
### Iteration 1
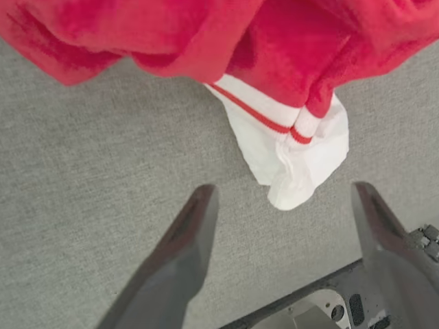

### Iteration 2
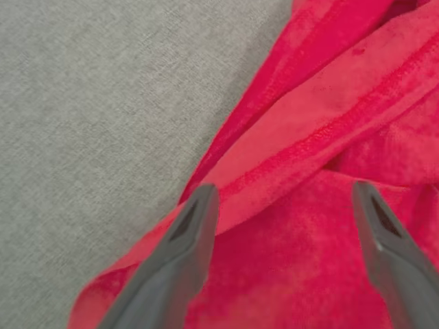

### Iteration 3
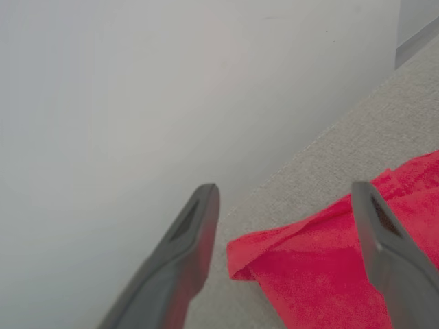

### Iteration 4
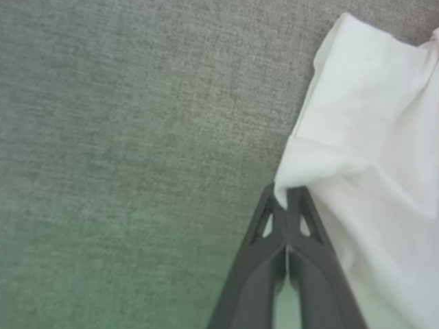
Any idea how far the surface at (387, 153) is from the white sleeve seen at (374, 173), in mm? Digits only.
9
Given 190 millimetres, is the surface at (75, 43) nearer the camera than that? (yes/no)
yes
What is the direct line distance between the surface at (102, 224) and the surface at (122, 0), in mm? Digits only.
66
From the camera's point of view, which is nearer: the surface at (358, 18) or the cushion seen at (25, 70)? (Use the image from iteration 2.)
surface at (358, 18)
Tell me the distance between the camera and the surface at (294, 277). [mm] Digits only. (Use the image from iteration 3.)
213
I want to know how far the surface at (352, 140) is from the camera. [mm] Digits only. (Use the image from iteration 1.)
210
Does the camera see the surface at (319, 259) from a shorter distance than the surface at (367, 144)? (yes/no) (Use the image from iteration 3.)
yes
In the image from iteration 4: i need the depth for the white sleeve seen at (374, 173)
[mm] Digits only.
100
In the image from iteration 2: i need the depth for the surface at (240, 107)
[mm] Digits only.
159
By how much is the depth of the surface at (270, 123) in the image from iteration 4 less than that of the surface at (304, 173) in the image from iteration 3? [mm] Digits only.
160
